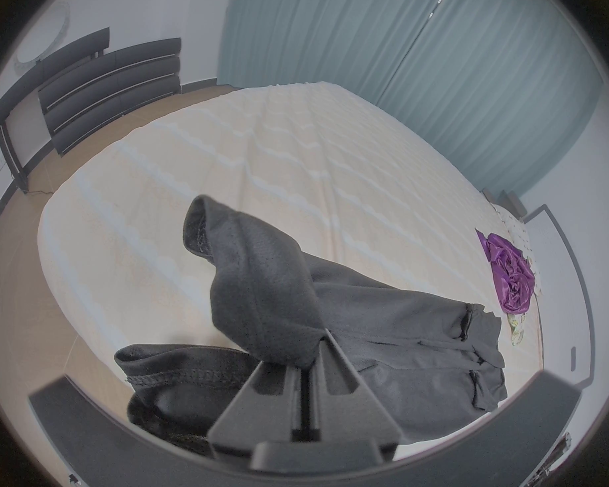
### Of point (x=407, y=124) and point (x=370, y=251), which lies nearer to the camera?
point (x=370, y=251)

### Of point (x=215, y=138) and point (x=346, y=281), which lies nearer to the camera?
point (x=346, y=281)

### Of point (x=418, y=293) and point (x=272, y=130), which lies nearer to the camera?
point (x=418, y=293)

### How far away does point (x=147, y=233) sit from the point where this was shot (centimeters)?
roughly 12.8 centimeters

